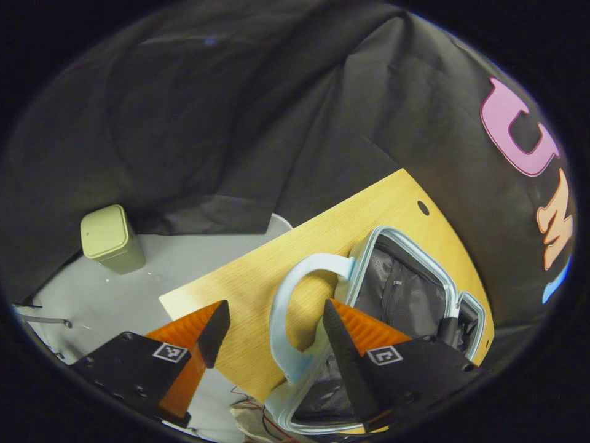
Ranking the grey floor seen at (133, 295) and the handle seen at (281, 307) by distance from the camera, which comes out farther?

grey floor

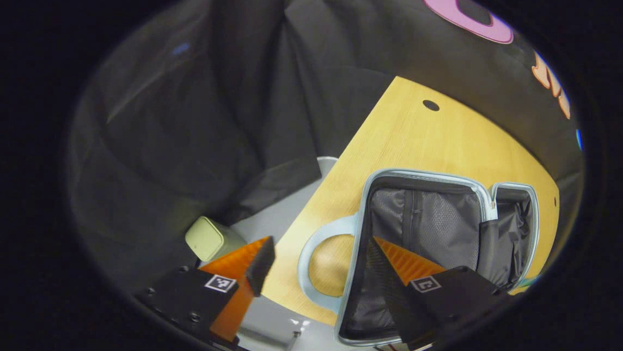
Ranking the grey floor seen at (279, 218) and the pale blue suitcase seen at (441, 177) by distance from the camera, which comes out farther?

grey floor

